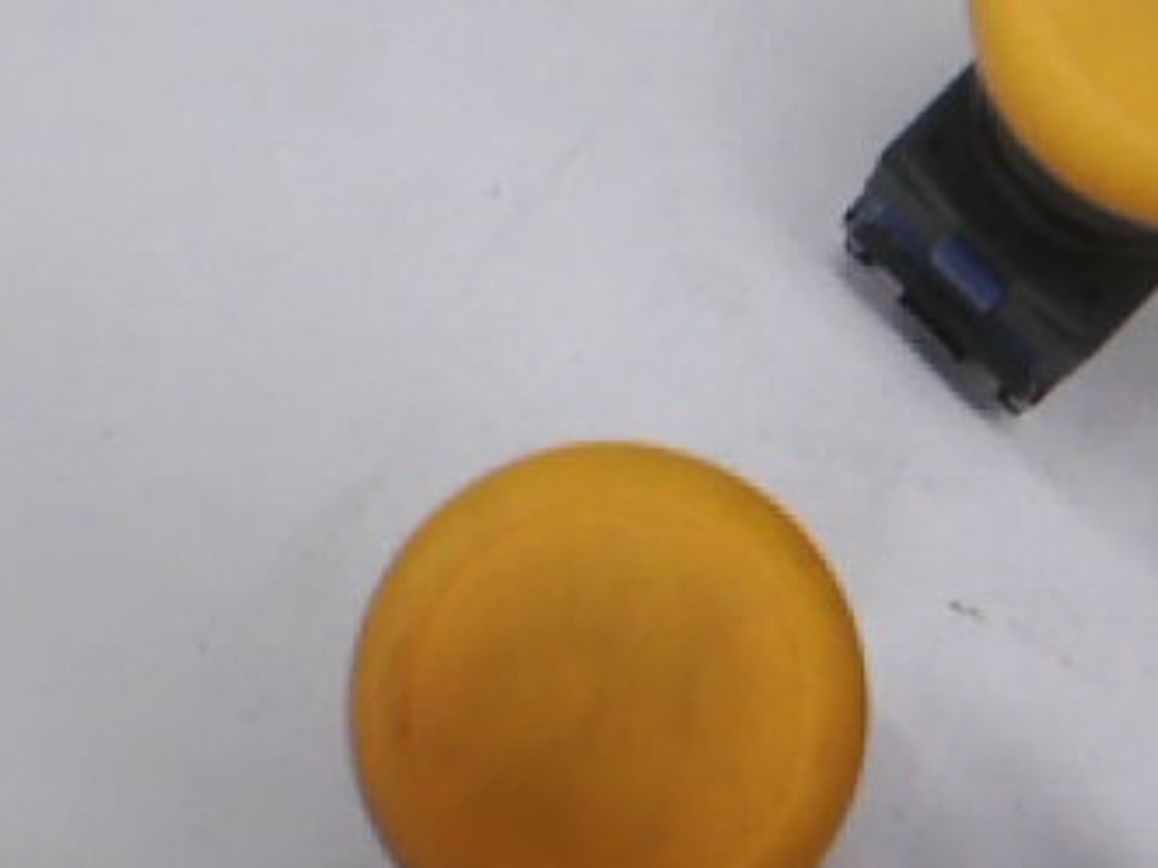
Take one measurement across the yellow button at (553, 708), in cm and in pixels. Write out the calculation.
True size ≈ 3.7 cm
Opposite edges: (355, 708), (865, 708)
Size in the image = 865 - 355 = 510 px
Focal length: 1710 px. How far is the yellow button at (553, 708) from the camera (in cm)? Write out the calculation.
Depth = focal length · true size / size in the image = 1710 · 3.7 / 510 = 12.4 cm
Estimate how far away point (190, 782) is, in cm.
19.7
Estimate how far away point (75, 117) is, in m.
0.20
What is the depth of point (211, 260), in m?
0.20
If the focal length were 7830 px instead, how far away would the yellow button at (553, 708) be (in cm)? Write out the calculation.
Depth = focal length · true size / size in the image = 7830 · 3.7 / 510 = 56.8 cm
